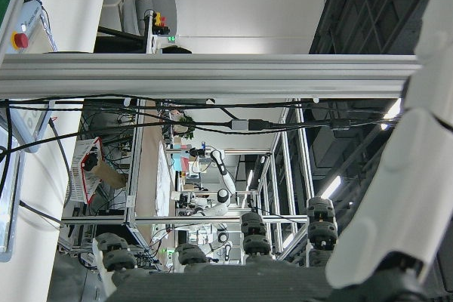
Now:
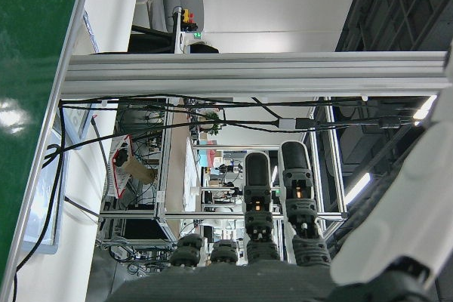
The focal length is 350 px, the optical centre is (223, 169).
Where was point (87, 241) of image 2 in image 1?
[47, 247]
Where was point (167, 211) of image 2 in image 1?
[138, 216]
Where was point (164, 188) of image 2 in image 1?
[134, 192]
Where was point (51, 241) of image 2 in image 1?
[4, 248]
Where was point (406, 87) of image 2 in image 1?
[355, 90]
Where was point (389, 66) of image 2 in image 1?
[338, 69]
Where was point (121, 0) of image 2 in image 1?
[86, 1]
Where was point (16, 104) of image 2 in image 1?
out of view
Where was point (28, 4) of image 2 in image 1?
out of view
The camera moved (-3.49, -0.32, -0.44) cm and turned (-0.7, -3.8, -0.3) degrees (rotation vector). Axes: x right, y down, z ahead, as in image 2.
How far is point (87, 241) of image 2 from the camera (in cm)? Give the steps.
In image 1: (47, 247)
Lens distortion: small
Corrected for the turn = (47, 247) rotated by (0.7, 3.8, 0.3) degrees = (75, 239)
Parallax in x = 75 - 87 = -12 px
Pixels from centre = 75 - 223 = -148 px
Depth = (focal length * move right - pixels from centre * move ahead) / parallax = (350 * (-3.49) - (-148) * (-0.44)) / (-12) = (-1221.5 - 65.12) / (-12) = -1286.62 / (-12) = 107.2 cm
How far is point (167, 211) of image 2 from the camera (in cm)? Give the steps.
In image 1: (138, 216)
Lens distortion: small
Corrected for the turn = (138, 216) rotated by (0.7, 3.8, 0.3) degrees = (162, 211)
Parallax in x = 162 - 167 = -5 px, too small to triangulate
Estimated depth ≈ 227.5 cm
